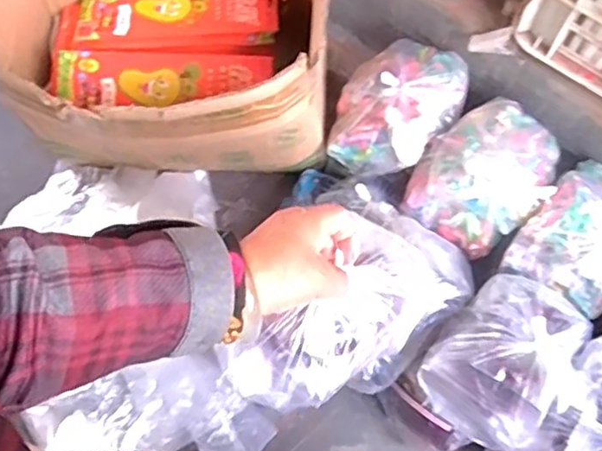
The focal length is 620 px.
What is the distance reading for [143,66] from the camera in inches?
29.24

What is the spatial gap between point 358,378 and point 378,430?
0.409ft

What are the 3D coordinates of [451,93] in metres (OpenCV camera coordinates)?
(0.181, -0.158, 0.739)

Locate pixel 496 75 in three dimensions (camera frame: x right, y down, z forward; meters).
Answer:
(0.242, -0.185, 0.757)

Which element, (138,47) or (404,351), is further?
(138,47)

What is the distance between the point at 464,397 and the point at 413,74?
1.219 feet

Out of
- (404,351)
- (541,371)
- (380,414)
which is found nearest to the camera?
(541,371)

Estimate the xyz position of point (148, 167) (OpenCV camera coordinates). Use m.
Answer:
(-0.193, -0.074, 0.798)

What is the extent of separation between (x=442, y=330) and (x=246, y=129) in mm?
299

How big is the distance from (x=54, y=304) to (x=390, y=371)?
16.10 inches

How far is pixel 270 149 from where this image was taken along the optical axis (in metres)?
0.73

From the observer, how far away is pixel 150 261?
37.4 cm

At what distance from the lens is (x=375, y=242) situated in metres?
0.52

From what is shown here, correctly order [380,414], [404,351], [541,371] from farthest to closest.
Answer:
[380,414]
[404,351]
[541,371]

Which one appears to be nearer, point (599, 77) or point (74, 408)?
point (599, 77)

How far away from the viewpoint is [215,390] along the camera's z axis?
0.76 meters

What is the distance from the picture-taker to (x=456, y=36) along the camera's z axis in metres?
0.76

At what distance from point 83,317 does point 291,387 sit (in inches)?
7.72

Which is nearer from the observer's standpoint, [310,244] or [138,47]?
[310,244]

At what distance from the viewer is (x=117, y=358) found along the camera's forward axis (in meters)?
0.37

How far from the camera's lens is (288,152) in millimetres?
753

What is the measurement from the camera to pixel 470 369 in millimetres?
587
